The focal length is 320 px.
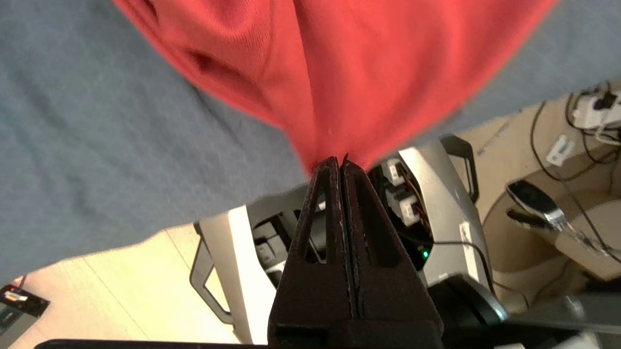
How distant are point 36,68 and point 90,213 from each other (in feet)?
0.240

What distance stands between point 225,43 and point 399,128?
0.096 m

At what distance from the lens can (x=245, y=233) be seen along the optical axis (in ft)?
1.865

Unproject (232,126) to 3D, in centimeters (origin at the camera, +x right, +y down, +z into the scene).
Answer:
(-4.1, -2.8, 16.5)

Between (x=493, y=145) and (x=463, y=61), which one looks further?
(x=493, y=145)

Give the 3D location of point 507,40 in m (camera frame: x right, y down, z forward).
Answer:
(0.101, -0.071, 0.160)

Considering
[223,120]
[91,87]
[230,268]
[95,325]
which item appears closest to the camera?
[91,87]

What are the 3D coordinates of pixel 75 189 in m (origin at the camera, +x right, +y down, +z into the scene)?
(-0.106, 0.005, 0.142)

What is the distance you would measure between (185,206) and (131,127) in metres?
0.063

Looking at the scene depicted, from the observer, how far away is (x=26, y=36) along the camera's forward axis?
108mm

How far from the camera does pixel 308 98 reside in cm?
14.9

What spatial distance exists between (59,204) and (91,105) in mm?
53

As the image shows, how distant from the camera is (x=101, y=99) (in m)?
0.126

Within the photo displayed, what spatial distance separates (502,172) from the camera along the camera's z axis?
0.946 metres

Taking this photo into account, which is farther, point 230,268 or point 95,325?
point 95,325

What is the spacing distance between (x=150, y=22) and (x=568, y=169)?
48.99 inches

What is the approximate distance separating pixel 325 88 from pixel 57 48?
105mm

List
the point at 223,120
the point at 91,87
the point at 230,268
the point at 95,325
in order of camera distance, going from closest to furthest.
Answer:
the point at 91,87 → the point at 223,120 → the point at 230,268 → the point at 95,325

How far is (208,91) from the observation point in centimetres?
13.9

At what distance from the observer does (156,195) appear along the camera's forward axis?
16.9cm

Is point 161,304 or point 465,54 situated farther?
point 161,304

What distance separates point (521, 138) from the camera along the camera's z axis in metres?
0.919

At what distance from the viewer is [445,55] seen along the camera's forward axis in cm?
15.7
